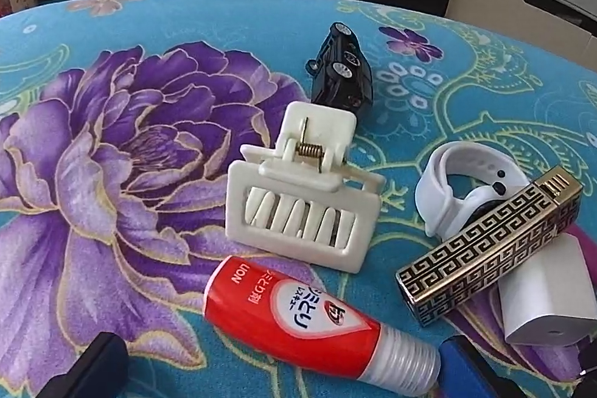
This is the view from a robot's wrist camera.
### Tell me the distance between the camera and the patterned gold-and-black bar seen at x=487, y=249. A rough figure will do.
approx. 11 cm

### gripper aperture needed for the red-and-white tube seen at x=267, y=309? A rough figure will do.
approx. 2 cm

### which one closer to camera, the floral cloth seen at x=34, y=199 or the red-and-white tube seen at x=267, y=309?
the red-and-white tube

### Say how far the red-and-white tube seen at x=267, y=309 is from the patterned gold-and-black bar seen at x=487, y=249. A rough figure will do.
approx. 7 cm

